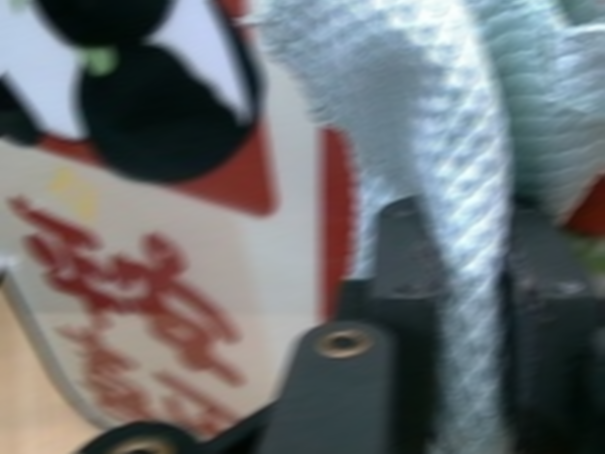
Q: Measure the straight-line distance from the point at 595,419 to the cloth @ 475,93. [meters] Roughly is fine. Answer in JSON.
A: {"result_m": 0.04}
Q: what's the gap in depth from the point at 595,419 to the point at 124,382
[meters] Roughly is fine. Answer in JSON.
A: {"result_m": 0.18}
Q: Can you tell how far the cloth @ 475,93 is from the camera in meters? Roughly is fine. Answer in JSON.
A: {"result_m": 0.08}
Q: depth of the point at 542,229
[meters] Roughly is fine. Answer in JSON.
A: {"result_m": 0.08}
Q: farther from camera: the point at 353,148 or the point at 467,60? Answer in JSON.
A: {"result": "point at 353,148"}
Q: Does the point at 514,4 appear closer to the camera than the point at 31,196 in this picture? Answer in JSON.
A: {"result": true}
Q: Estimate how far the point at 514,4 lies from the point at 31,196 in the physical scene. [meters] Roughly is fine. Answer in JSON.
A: {"result_m": 0.18}
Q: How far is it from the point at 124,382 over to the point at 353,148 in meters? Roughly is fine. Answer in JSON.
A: {"result_m": 0.19}
